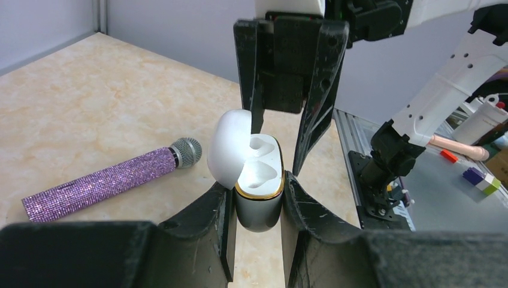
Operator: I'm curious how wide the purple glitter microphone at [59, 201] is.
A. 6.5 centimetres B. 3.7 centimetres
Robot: B
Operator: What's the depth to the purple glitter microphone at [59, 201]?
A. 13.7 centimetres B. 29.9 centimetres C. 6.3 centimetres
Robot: B
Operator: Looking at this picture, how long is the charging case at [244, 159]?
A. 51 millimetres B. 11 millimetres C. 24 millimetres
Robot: A
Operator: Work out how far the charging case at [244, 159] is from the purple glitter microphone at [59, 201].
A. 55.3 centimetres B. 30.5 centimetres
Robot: B
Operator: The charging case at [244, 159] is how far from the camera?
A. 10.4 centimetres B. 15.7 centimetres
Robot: A
